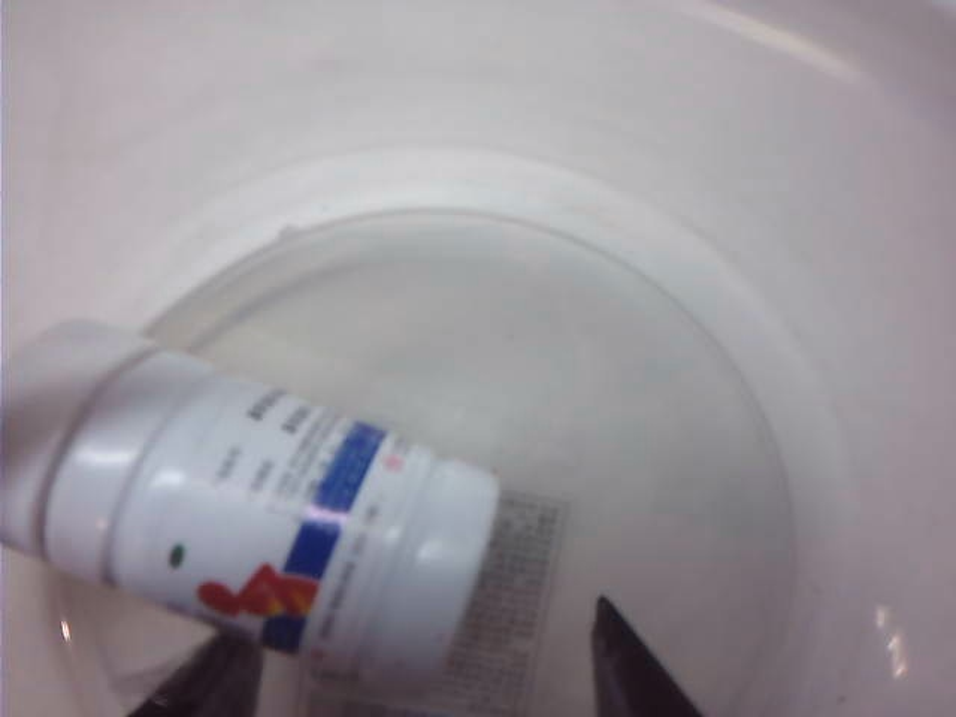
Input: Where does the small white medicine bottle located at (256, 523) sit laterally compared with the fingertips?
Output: left: 1.9 cm
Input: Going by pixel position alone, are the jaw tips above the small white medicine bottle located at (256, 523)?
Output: no
